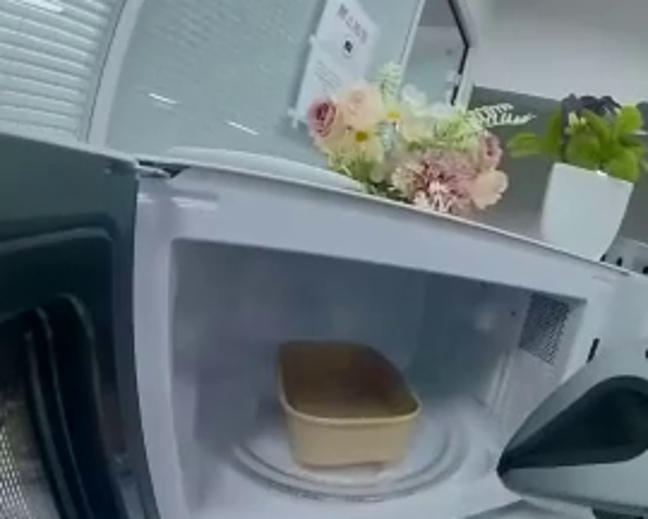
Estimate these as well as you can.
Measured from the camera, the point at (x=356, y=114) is 277 millimetres away.
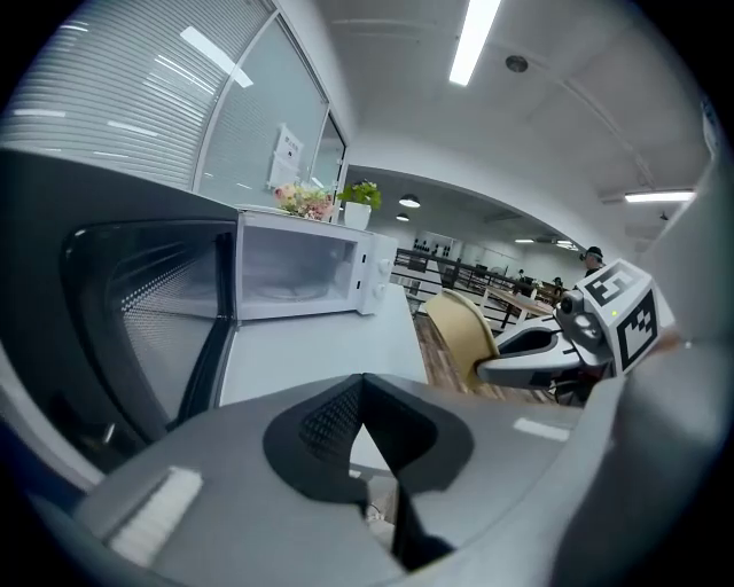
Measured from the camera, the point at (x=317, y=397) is 70 millimetres away.
